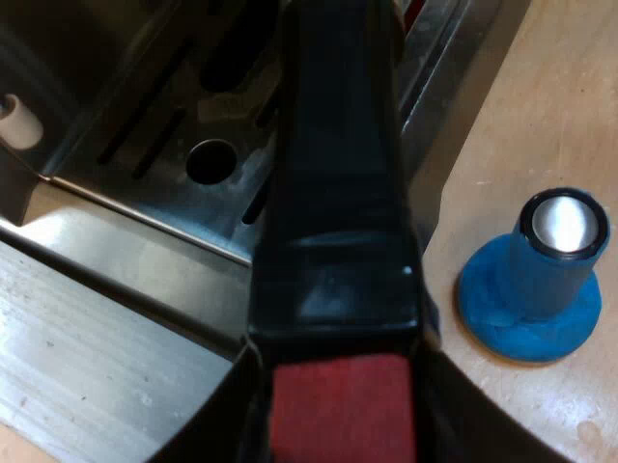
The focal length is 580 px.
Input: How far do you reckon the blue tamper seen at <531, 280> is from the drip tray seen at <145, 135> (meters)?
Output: 0.147 m
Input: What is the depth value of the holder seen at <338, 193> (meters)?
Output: 0.094 m
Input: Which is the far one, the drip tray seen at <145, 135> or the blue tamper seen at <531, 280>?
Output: the drip tray
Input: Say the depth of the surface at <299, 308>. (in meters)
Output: 0.083 m
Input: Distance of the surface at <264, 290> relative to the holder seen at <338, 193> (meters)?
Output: 0.020 m
